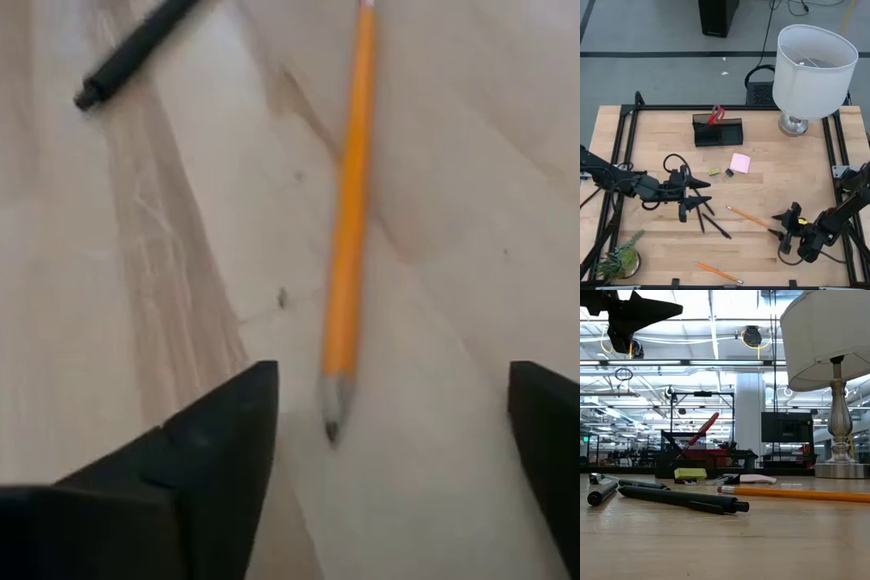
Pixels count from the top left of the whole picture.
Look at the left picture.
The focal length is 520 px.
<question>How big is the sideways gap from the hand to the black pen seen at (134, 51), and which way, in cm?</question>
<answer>9.3 left</answer>
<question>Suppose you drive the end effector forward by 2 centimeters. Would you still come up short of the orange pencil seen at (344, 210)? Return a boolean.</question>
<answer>true</answer>
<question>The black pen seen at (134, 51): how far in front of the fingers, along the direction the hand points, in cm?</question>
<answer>12.8</answer>
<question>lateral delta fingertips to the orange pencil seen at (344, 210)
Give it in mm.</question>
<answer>10 left</answer>
